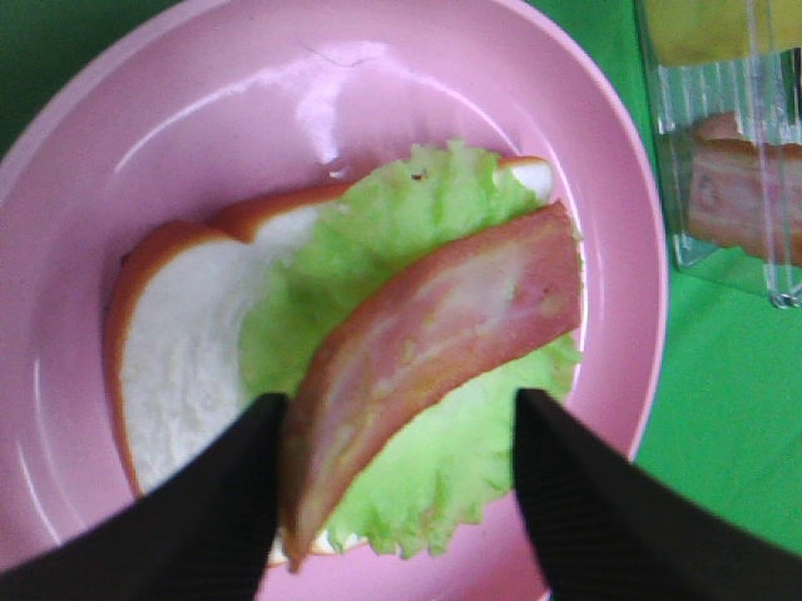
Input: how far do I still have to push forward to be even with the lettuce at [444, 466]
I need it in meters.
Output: 0.050 m.
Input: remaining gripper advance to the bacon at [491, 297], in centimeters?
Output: 6.1 cm.
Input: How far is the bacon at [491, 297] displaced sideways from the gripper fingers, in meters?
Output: Right by 0.028 m.
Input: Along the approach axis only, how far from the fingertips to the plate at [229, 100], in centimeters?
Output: 5.6 cm.
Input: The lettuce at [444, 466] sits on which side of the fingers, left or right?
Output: Right.
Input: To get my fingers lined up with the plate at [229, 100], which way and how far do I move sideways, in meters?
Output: Left by 0.040 m.
